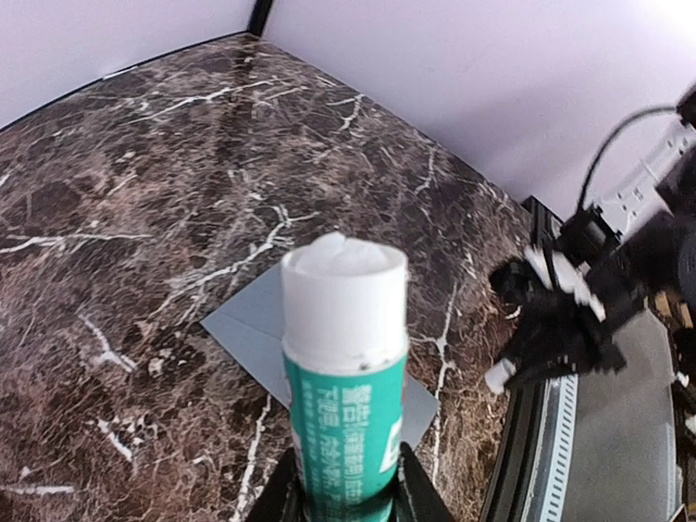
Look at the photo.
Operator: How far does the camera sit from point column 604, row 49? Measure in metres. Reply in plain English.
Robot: From where the picture was taken, point column 604, row 49 is about 0.474 metres away.
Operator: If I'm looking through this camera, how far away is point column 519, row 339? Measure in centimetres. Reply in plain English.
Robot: Relative to the camera, point column 519, row 339 sits at a depth of 29.2 centimetres.
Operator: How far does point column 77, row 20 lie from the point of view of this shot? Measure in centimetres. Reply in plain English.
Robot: Point column 77, row 20 lies at roughly 34.7 centimetres from the camera.
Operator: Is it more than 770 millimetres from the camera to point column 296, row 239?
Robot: No.
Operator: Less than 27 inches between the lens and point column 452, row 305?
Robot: Yes.
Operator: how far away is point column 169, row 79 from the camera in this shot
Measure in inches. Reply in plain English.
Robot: The z-distance from the camera to point column 169, row 79 is 19.2 inches.
